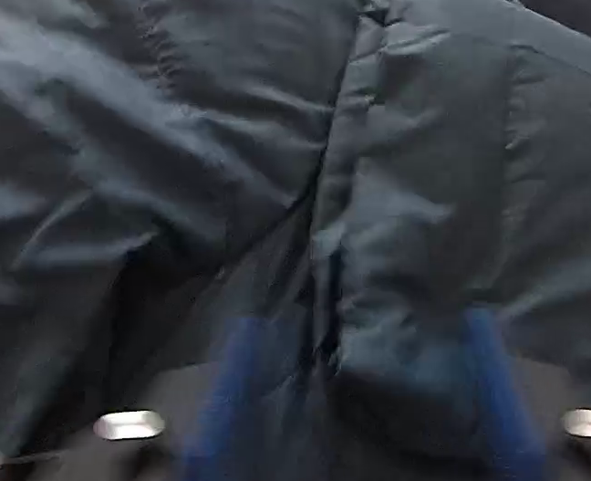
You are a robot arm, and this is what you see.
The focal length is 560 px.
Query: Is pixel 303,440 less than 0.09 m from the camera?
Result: no
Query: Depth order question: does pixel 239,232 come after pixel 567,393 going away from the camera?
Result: yes
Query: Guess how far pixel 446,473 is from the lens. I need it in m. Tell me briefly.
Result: Close to 0.122 m.
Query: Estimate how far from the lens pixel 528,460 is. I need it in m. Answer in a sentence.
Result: Its depth is about 0.071 m.
